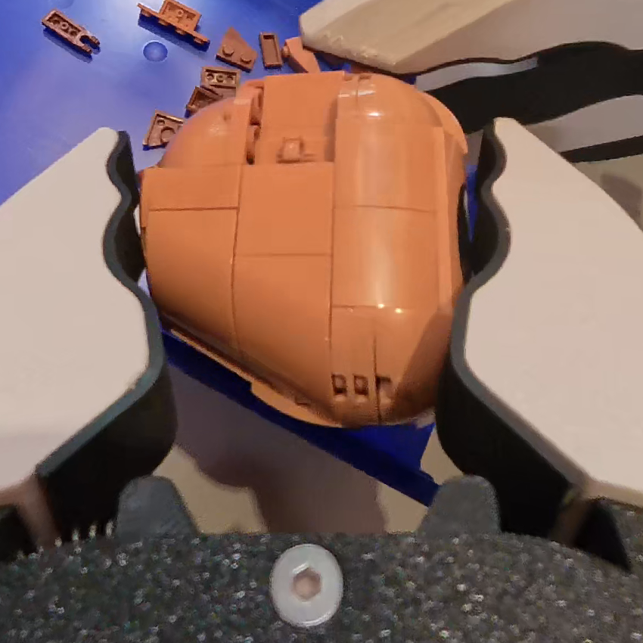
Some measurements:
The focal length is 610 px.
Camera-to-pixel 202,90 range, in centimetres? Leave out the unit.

23.0

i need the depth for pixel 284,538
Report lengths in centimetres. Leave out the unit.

5.9

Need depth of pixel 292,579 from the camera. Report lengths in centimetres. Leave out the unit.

5.9

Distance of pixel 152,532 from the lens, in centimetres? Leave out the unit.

6.3

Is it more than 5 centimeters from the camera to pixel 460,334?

Yep.

